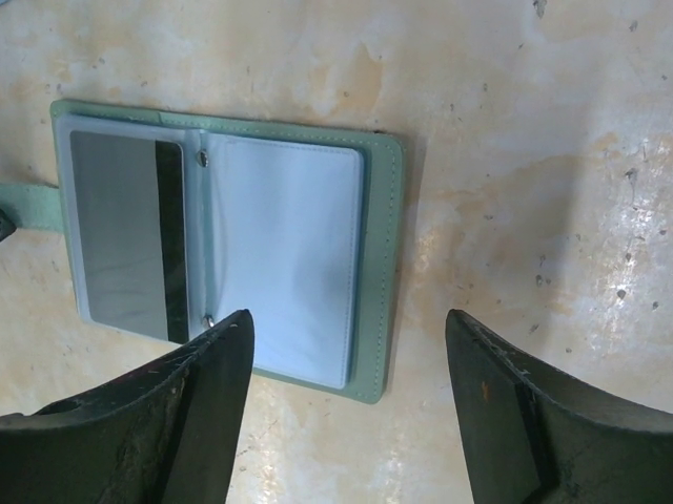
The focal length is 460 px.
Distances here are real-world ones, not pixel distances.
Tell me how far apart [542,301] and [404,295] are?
1.88 inches

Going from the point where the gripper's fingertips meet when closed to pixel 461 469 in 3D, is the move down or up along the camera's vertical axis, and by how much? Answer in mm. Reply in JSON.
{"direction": "down", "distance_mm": 67}

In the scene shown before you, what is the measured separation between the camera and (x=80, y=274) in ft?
0.69

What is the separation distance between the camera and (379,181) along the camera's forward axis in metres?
0.16

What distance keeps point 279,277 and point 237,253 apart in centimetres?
2.1

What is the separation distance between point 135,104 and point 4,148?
0.282 feet

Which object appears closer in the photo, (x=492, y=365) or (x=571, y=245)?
(x=492, y=365)

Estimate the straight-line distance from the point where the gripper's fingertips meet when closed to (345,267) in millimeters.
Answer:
28

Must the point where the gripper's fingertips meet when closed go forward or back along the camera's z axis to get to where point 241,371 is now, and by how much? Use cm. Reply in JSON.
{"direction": "back", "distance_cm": 2.0}

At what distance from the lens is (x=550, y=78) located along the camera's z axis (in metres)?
0.13

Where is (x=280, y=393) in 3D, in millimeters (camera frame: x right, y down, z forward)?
(-25, 63, 204)

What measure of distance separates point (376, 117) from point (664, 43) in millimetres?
84

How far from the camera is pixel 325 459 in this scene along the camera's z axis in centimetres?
20.5

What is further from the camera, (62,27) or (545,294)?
(62,27)

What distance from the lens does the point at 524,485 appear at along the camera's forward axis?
0.08 metres

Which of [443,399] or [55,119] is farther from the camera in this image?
[55,119]

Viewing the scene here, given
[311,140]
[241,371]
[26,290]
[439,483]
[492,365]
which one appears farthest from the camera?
[26,290]

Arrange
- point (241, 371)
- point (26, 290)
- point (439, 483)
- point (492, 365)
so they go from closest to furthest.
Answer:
point (492, 365), point (241, 371), point (439, 483), point (26, 290)

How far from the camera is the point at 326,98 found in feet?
0.52

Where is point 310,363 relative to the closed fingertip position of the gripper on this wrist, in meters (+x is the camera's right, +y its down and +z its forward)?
(-0.015, 0.024, 0.036)

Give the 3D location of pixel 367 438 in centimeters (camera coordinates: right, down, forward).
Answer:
(1.3, 8.0, 19.3)

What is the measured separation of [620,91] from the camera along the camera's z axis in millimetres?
124

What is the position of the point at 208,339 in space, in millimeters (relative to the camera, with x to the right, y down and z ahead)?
(-31, 22, 113)

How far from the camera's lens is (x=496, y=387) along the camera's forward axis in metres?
0.09

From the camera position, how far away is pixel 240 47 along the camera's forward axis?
0.541 feet

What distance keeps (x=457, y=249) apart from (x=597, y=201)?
0.05m

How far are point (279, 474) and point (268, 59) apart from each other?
0.18m
